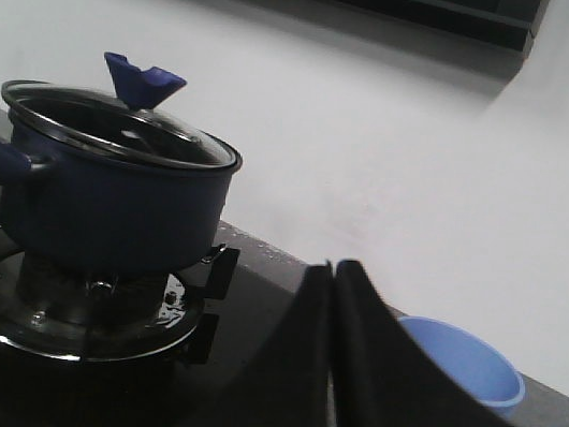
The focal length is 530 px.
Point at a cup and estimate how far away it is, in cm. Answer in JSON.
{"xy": [470, 362], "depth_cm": 33.6}
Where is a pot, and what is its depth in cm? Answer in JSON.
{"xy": [115, 188], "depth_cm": 32.9}
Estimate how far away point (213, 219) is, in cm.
40.1
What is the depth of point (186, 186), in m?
0.356
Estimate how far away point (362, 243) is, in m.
0.617
